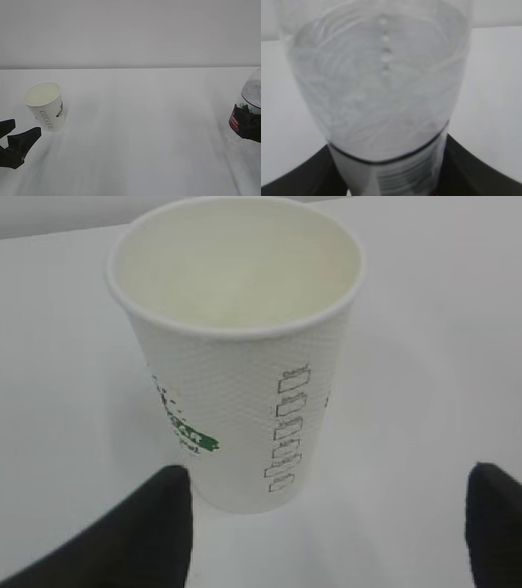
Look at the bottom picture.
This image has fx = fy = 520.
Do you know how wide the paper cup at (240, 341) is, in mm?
Somewhere near 72 mm.
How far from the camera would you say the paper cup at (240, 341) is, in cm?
The camera is 14.6 cm from the paper cup at (240, 341).
